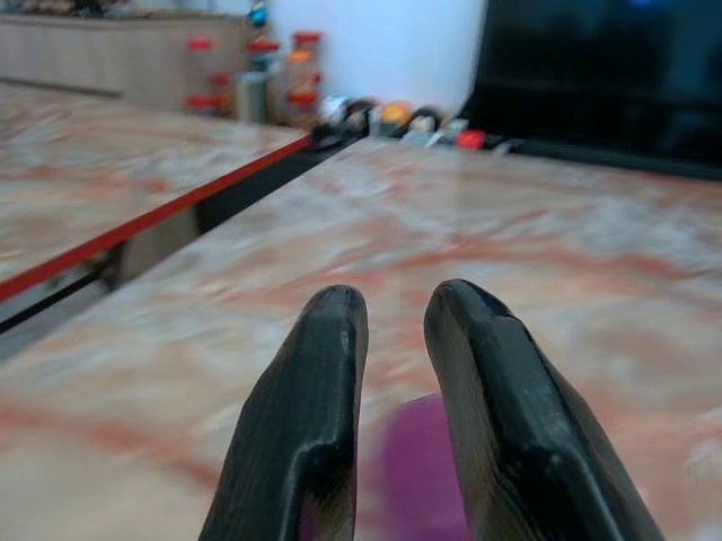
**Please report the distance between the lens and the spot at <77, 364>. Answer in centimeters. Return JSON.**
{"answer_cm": 32.2}

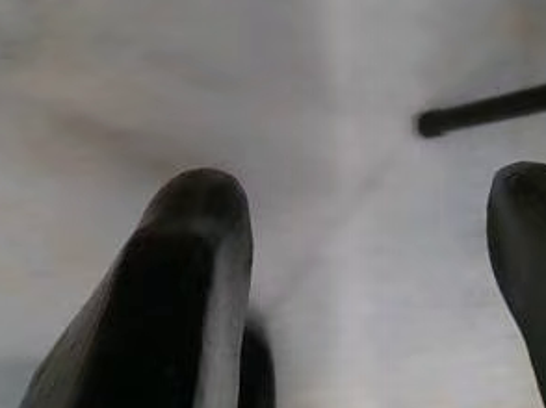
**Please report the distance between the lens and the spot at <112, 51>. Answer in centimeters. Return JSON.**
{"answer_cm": 66.1}

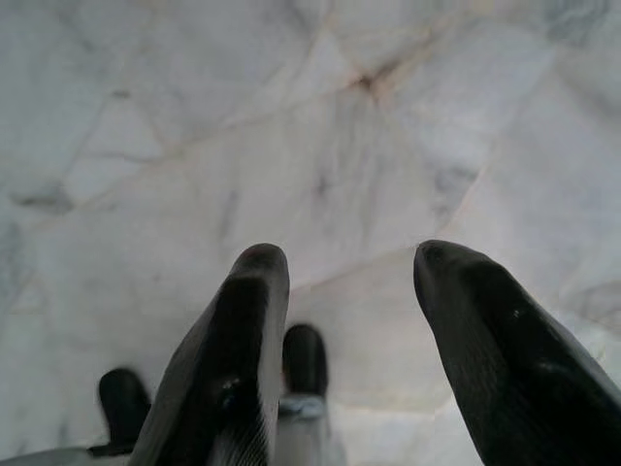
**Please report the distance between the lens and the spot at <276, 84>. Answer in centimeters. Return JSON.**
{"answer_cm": 73.3}

